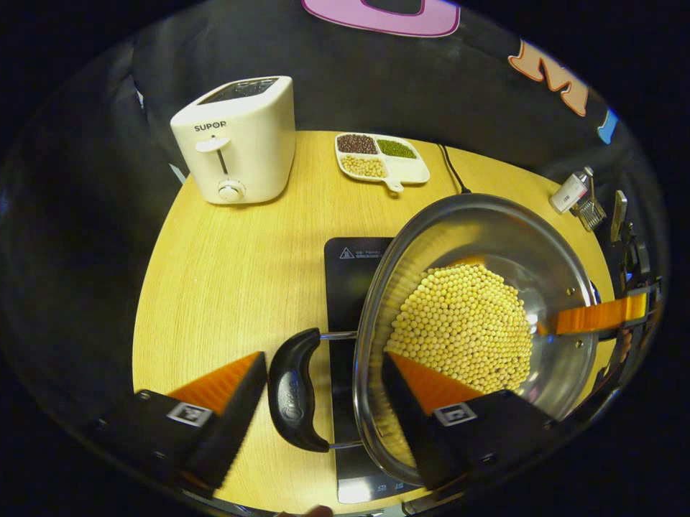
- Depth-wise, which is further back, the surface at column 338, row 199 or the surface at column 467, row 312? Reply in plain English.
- Looking at the surface at column 338, row 199 and the surface at column 467, row 312, the one further back is the surface at column 338, row 199.
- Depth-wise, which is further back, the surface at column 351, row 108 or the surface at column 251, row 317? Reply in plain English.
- Looking at the surface at column 351, row 108 and the surface at column 251, row 317, the one further back is the surface at column 351, row 108.
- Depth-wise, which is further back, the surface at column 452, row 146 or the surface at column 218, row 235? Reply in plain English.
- Looking at the surface at column 452, row 146 and the surface at column 218, row 235, the one further back is the surface at column 452, row 146.
